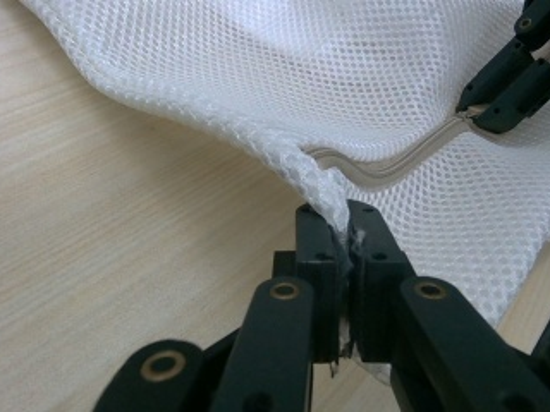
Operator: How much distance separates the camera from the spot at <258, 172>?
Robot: 0.179 meters.
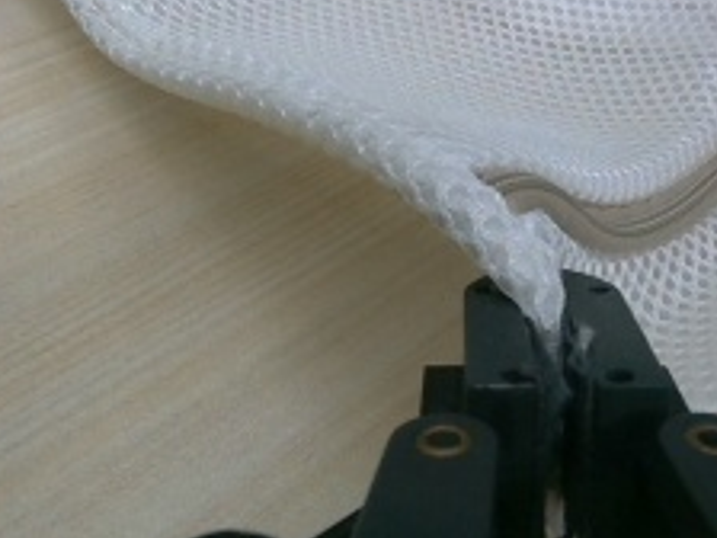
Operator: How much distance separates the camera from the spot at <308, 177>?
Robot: 0.180 meters.
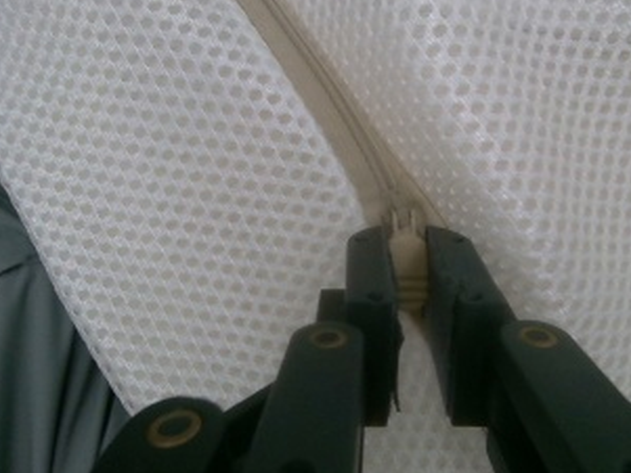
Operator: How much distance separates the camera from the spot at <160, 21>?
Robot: 0.097 meters.
